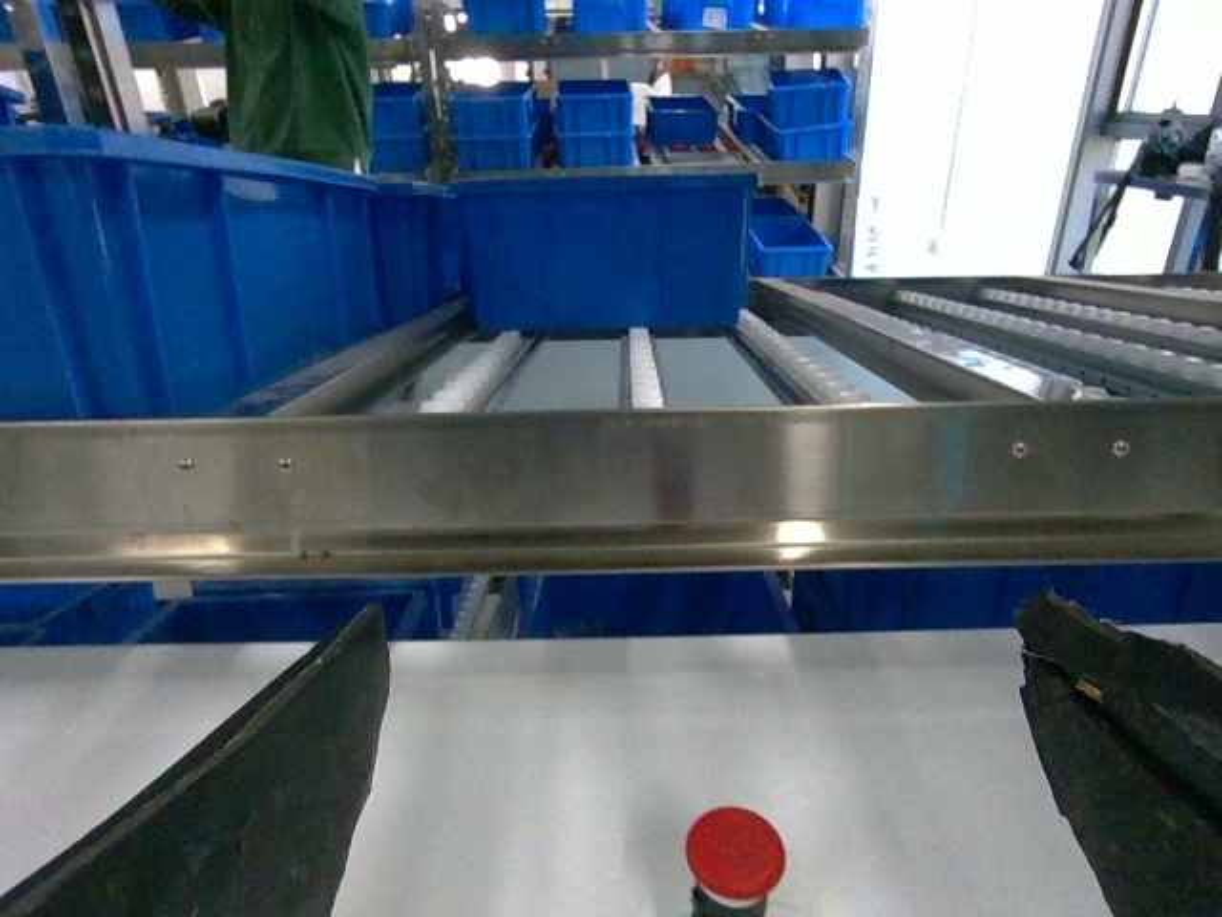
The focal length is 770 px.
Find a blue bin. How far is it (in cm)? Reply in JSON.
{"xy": [646, 249], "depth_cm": 88.8}
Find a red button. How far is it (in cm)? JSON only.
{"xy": [736, 851], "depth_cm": 29.7}
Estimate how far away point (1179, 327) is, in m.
0.873
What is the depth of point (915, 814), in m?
0.392
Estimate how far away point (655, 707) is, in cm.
46.4
